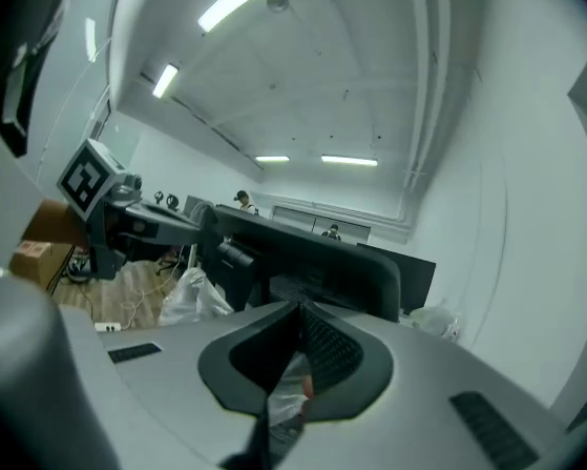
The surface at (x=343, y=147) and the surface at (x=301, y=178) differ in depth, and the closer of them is the surface at (x=343, y=147).
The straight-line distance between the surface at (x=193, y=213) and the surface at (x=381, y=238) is four hundred twenty-four centimetres.
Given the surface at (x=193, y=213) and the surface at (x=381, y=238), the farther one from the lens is the surface at (x=381, y=238).
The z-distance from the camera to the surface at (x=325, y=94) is two hundred five centimetres.
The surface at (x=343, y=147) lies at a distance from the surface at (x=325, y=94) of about one hundred sixty centimetres.
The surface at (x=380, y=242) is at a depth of three hundred ninety-six centimetres.
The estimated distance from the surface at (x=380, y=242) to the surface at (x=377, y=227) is forty-two centimetres.
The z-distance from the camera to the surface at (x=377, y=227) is four hundred two centimetres.
